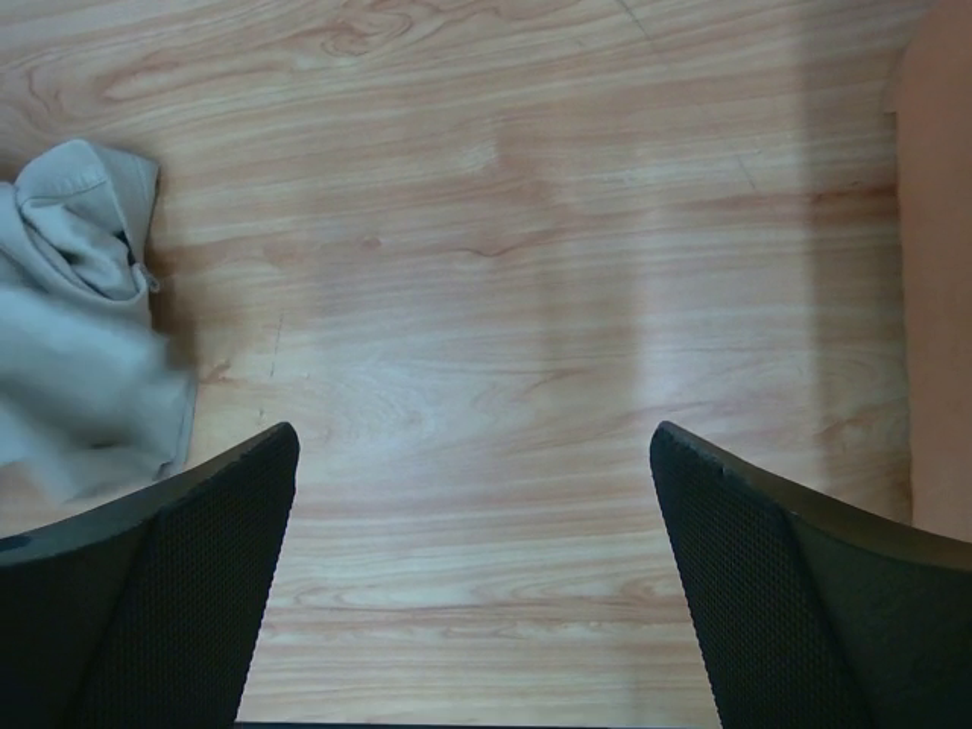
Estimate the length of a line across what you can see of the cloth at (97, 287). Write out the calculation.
Physical size: about 17.0 cm
Opposite edges: (97, 146), (97, 489)
Size in the image = 489 - 146 = 343 px
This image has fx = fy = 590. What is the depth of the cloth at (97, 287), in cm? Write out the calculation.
Distance from the camera = focal length * physical size / size in the image = 590 * 17.0 / 343 = 29.2 cm
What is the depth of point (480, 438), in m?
0.294
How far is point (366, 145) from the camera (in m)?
0.287
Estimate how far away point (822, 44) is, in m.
0.250
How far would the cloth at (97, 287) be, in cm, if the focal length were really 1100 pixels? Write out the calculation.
Distance from the camera = focal length * physical size / size in the image = 1100 * 17.0 / 343 = 54.5 cm
